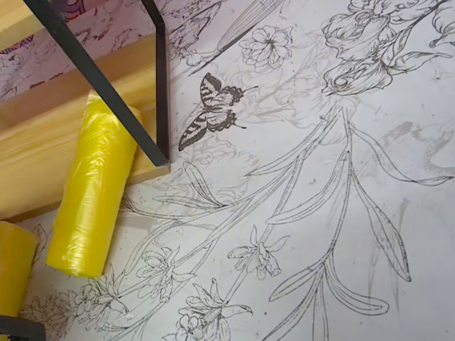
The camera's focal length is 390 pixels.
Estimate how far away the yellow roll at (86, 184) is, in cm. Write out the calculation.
Real size ≈ 4.9 cm
Opposite edges: (67, 179), (122, 194)
Size in the image = √((122 − 67)² + (194 − 179)²) = 57 px
Distance = focal length × real size ÷ size in the image = 390 × 4.9 ÷ 57 = 33.5 cm
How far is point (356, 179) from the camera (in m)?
0.279
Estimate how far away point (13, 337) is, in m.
0.270
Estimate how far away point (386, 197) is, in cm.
26.3
